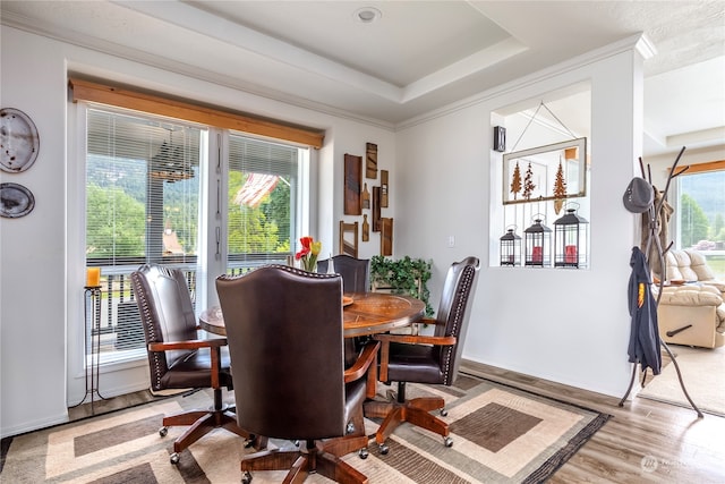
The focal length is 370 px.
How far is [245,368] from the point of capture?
1.47 m

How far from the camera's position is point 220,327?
5.89ft

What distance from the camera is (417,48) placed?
3.04 meters

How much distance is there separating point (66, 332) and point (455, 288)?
2.69 meters

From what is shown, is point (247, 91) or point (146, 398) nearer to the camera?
point (146, 398)

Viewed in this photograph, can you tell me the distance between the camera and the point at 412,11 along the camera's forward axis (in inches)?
101

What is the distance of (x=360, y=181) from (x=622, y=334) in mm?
2770

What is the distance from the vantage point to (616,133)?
2.72 meters

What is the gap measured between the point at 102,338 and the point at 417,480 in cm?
253

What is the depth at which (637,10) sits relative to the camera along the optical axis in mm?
2301

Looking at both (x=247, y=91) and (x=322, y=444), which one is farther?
(x=247, y=91)

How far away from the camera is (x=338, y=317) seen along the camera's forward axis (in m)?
1.40

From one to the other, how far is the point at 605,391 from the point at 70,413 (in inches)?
149

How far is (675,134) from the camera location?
234 inches

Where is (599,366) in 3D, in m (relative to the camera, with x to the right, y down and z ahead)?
(1.80, 0.95, 2.81)

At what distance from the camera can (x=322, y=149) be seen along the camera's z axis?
13.4 ft

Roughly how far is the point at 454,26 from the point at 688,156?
20.1ft

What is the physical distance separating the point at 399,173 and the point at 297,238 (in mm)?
1495

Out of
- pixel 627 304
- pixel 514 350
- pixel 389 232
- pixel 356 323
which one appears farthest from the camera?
pixel 389 232

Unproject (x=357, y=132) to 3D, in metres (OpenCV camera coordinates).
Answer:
(-0.06, -1.24, 4.17)

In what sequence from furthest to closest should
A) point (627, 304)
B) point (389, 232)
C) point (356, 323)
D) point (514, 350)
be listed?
1. point (389, 232)
2. point (514, 350)
3. point (627, 304)
4. point (356, 323)

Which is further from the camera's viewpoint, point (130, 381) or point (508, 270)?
point (508, 270)

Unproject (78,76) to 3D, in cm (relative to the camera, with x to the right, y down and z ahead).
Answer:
(-208, -121, 271)
